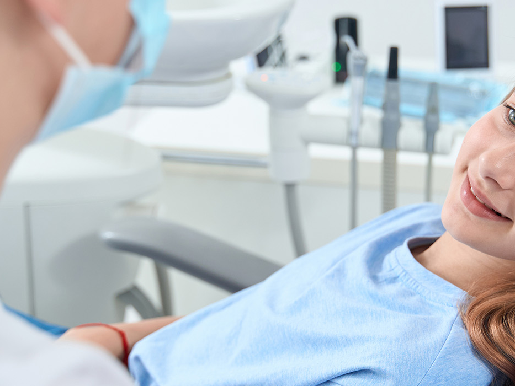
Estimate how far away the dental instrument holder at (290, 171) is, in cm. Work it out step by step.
Edges: (255, 70), (306, 252)
True size: about 37.5 cm
Size in pixels = sqrt((306 - 255)^2 + (252 - 70)^2) = 189 px
Focal length: about 650 px
Depth = focal length * true size / size in pixels = 650 * 37.5 / 189 = 129.0 cm
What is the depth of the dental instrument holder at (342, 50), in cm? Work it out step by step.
Edges: (344, 16), (344, 82)
True size: about 19.3 cm
Size in pixels = 82 - 16 = 66 px
Depth = focal length * true size / size in pixels = 650 * 19.3 / 66 = 190.1 cm
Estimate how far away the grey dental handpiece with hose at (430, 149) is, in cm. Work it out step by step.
Edges: (432, 82), (431, 200)
True size: about 21.9 cm
Size in pixels = sqrt((432 - 431)^2 + (200 - 82)^2) = 118 px
Depth = focal length * true size / size in pixels = 650 * 21.9 / 118 = 120.6 cm
